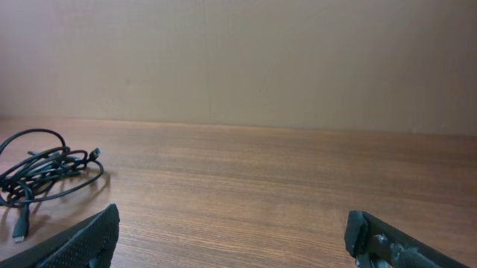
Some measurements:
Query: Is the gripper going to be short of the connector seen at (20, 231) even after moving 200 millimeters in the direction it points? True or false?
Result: false
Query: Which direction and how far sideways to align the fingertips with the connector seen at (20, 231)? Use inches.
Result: left 11.7 inches
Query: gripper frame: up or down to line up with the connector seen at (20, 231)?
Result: down
